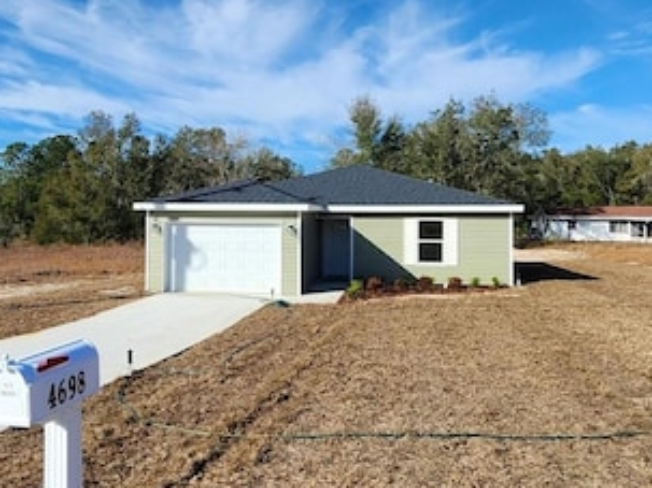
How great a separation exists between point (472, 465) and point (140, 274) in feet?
60.2

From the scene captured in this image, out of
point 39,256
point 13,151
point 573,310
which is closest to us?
point 573,310

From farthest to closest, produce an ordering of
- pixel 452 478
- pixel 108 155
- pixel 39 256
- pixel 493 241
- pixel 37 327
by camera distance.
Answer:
pixel 108 155 > pixel 39 256 > pixel 493 241 > pixel 37 327 > pixel 452 478

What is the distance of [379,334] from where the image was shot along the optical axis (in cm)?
1005

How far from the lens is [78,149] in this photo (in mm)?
39275

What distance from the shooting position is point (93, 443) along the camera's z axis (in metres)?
4.93

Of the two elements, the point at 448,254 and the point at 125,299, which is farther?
the point at 448,254

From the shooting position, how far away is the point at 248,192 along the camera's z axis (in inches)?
638

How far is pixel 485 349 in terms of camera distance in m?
8.70

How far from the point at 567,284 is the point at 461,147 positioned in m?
22.0

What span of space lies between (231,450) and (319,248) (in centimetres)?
1438

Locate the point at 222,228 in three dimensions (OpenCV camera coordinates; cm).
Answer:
(-244, -38, 1549)

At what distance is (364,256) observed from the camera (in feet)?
56.7

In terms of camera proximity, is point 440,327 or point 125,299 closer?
point 440,327

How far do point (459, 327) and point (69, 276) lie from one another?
47.4ft

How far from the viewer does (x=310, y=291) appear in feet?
53.2

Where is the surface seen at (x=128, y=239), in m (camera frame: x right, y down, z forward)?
(-10.99, -0.30, 36.45)

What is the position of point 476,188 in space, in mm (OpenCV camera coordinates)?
(8815, -3353, 38757)

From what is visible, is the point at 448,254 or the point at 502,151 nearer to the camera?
the point at 448,254

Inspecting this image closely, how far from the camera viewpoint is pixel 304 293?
15704 millimetres

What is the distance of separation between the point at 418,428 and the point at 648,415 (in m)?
2.04

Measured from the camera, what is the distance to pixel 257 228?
15.4 m

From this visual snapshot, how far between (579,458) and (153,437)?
3107 mm
